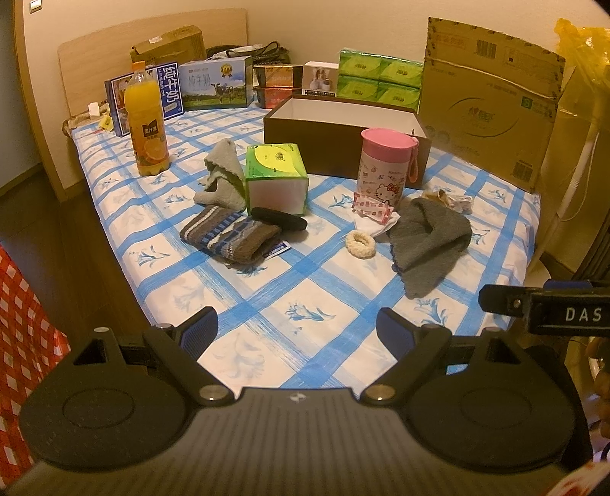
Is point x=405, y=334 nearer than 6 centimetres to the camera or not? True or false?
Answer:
false
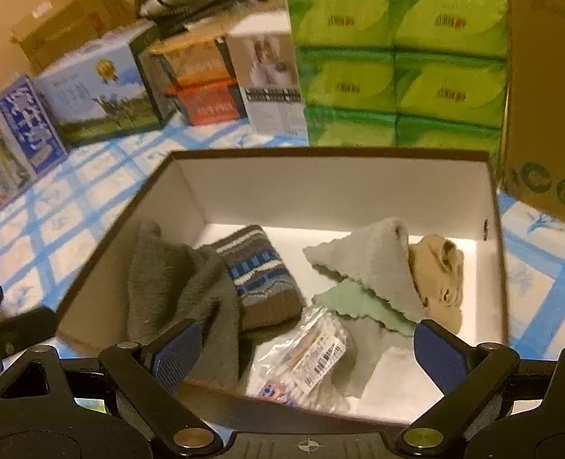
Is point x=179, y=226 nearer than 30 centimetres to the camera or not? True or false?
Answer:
false
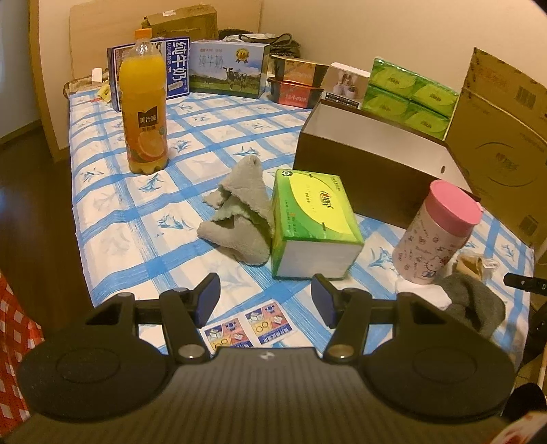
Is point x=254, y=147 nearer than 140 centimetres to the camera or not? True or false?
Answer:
true
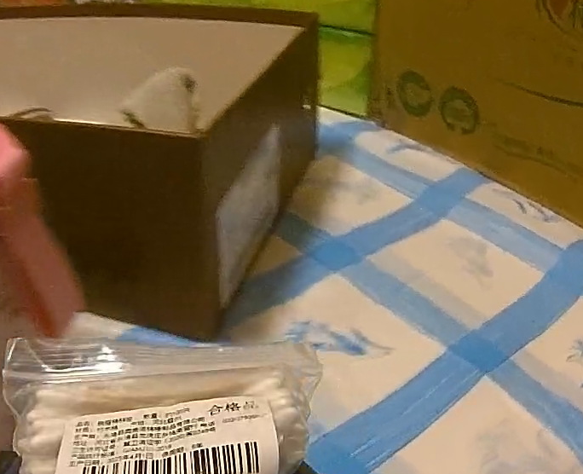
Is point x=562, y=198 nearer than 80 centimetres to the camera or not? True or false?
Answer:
true
